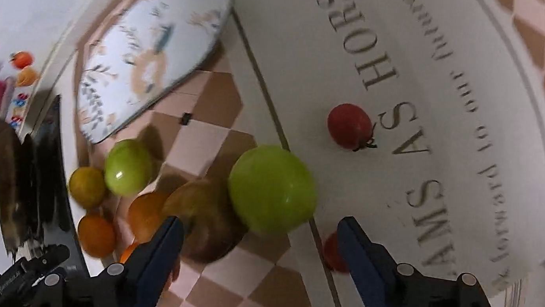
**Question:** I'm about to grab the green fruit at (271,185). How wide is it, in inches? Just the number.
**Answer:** 2.1

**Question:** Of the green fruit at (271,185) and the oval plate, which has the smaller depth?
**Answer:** green fruit

